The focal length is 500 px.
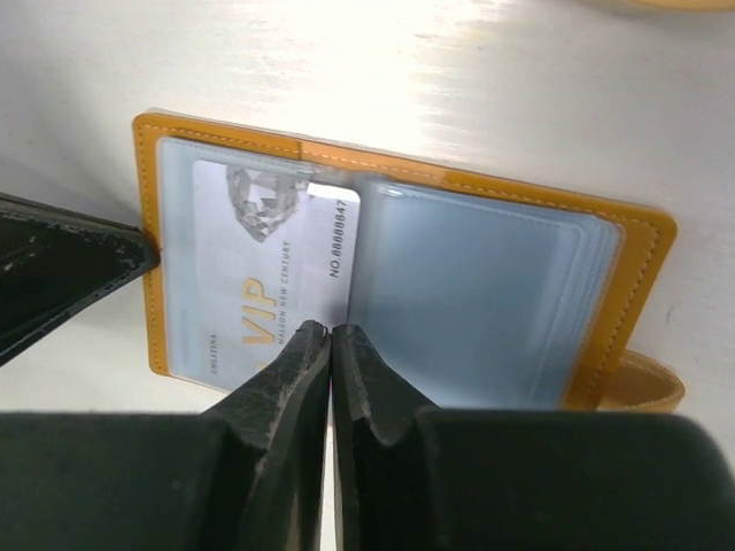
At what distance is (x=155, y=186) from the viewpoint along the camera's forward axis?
163mm

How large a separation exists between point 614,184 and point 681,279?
1.27 inches

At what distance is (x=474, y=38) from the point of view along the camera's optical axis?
0.409ft

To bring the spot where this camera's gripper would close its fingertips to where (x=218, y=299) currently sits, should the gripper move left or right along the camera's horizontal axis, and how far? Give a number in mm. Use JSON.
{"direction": "left", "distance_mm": 41}

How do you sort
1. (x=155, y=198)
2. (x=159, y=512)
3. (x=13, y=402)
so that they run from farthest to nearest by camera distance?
1. (x=13, y=402)
2. (x=155, y=198)
3. (x=159, y=512)

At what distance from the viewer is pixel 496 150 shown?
13.5 centimetres

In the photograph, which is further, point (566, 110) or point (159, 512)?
point (566, 110)

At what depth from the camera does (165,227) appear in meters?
0.166

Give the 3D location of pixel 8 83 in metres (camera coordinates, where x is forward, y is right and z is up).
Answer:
(0.168, -0.128, 0.069)

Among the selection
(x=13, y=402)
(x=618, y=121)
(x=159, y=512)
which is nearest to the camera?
(x=159, y=512)

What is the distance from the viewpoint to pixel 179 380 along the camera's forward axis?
20.6cm

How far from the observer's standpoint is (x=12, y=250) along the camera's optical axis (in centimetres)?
14.1

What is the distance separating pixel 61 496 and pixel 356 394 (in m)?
0.064

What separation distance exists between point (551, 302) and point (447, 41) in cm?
7.6

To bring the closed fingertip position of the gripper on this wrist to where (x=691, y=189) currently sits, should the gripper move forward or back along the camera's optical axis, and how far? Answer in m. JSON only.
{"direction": "back", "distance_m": 0.022}

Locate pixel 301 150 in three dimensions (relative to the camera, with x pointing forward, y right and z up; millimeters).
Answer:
(145, -20, 37)

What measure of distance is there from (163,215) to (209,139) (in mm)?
32

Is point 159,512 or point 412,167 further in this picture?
point 412,167

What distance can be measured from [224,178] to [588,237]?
0.346 feet

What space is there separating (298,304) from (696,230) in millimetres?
113

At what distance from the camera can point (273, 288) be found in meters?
0.162

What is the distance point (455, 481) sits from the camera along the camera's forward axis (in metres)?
0.033

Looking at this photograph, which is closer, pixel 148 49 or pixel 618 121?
pixel 618 121

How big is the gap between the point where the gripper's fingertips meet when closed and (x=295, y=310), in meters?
0.020

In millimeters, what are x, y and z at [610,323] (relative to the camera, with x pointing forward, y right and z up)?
(140, 67, -13)

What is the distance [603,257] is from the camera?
13.1 centimetres

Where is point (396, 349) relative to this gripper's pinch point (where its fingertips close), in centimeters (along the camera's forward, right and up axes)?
(1.1, 2.1, -0.6)
